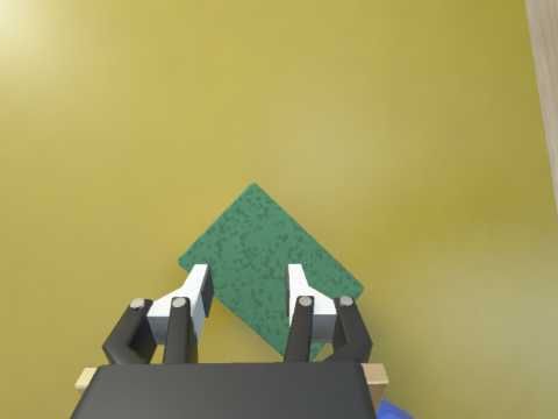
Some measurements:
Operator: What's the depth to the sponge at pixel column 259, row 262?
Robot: Approximately 0.17 meters.
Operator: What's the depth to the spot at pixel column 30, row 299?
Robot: Approximately 0.17 meters.
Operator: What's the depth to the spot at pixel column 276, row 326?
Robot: Approximately 0.16 meters.
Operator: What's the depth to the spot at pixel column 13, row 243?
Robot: Approximately 0.17 meters.
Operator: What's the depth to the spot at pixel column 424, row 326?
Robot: Approximately 0.23 meters.
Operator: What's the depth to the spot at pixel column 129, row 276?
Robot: Approximately 0.18 meters.
